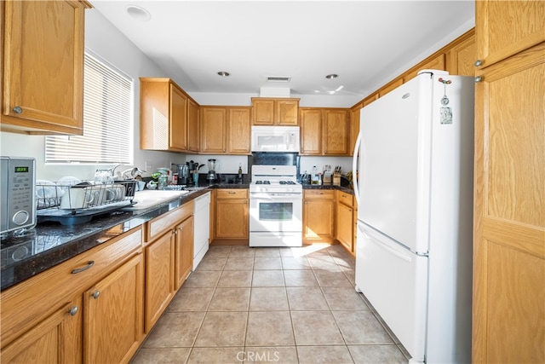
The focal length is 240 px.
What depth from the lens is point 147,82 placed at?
8.25 feet

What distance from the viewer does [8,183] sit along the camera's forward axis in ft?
2.63

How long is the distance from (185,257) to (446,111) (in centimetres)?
227

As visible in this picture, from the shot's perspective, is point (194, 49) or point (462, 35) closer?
point (462, 35)

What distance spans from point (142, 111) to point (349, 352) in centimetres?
281

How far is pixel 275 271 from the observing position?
8.67 ft

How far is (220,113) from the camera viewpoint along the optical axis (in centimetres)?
376

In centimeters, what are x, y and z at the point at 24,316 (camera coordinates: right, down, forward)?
(-71, 38, 67)

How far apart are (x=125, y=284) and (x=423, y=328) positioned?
1632mm

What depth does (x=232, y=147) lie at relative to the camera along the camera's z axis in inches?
149

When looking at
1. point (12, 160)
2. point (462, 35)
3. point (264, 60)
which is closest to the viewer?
point (12, 160)

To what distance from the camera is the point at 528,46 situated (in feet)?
2.97

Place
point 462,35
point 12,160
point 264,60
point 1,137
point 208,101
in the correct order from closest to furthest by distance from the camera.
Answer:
point 12,160
point 1,137
point 462,35
point 264,60
point 208,101

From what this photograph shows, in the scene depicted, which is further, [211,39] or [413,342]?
[211,39]

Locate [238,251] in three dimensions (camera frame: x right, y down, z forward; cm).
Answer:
(-47, 96, 328)

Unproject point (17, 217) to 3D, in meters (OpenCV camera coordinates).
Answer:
(-0.90, 0.13, 0.83)

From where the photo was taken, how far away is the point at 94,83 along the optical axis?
1.86 meters

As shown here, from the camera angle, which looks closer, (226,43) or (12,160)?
(12,160)

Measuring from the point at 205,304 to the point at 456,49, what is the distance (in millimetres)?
2888

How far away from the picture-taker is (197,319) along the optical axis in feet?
5.90

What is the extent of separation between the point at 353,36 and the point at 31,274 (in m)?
2.65

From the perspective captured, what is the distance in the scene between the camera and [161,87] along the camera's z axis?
99.3 inches

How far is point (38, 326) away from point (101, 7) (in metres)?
2.18
